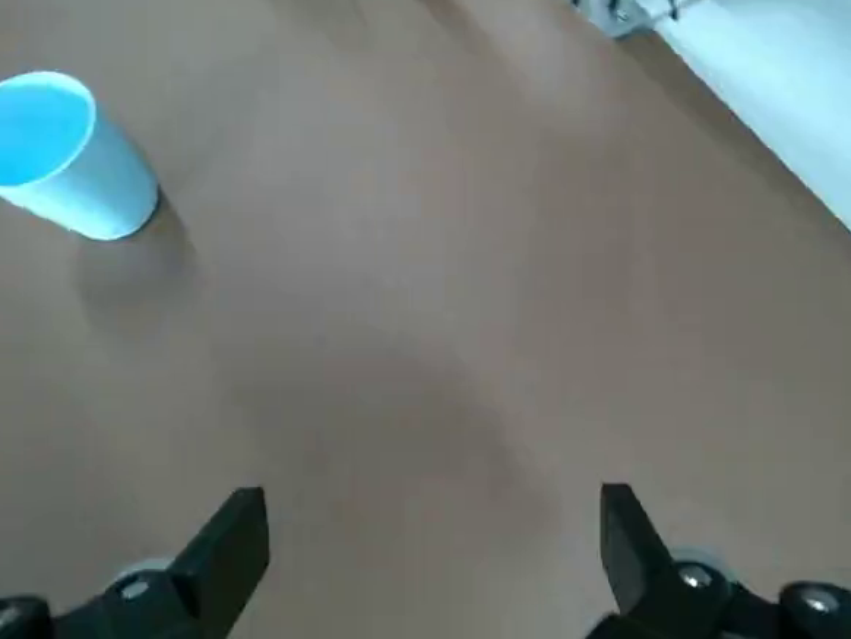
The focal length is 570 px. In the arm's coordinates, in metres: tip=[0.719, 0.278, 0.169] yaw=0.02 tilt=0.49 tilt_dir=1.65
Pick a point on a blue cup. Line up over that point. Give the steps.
Blue cup: at (73, 170)
Where the gripper would land: (466, 500)
Error right in the picture ≈ -0.210 m
Error up in the picture ≈ 0.170 m
Picture right, in the arm's axes = (cos(yaw), sin(yaw)) = (cos(0.02), sin(0.02)) = (1.000, 0.020)
Picture up, in the arm's axes = (-sin(yaw), cos(yaw)) = (-0.020, 1.000)
Move = error right × picture right + error up × picture up = -0.210 × (1.000, 0.020) + 0.170 × (-0.020, 1.000) = (-0.213, 0.166) m
Target = tip + move = (0.719, 0.278) + (-0.213, 0.166) = (0.506, 0.444) m
Length of the move = √((-0.213)² + 0.166²) = 0.270 m
Already lined up (within 0.02 m)? 0.270 ≥ 0.02, so no
